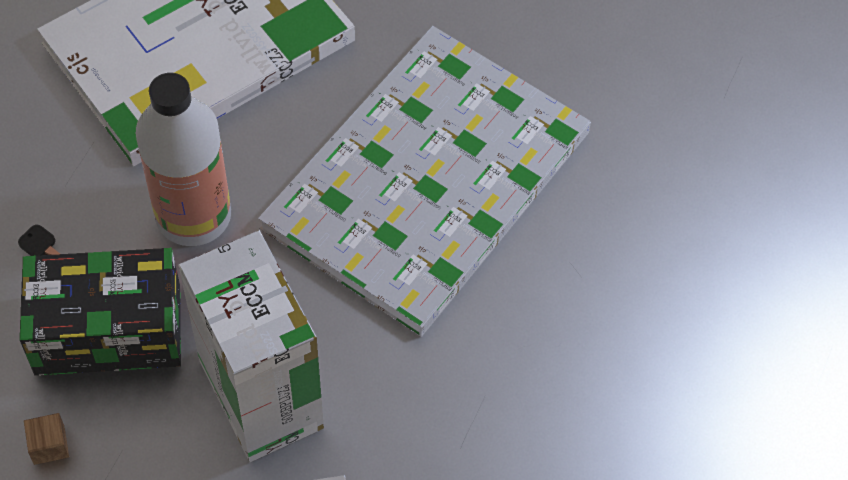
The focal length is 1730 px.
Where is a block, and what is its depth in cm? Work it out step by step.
Pixel: (46, 438)
Opposite edges: (41, 416), (50, 460)
Span in pixels = sqrt((50 - 41)**2 + (460 - 416)**2) = 45 px
True span ~ 3.4 cm
Depth = focal length * true span / span in pixels = 1730 * 3.4 / 45 = 130.7 cm
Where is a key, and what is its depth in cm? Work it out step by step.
Pixel: (37, 241)
Opposite edges: (18, 241), (54, 239)
Span in pixels = sqrt((54 - 18)**2 + (241 - 239)**2) = 36 px
True span ~ 2.9 cm
Depth = focal length * true span / span in pixels = 1730 * 2.9 / 36 = 139.4 cm
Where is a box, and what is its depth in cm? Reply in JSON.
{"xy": [254, 344], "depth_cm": 118.8}
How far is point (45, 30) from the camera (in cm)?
148.5
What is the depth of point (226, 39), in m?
1.484
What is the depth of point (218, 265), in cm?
121.7
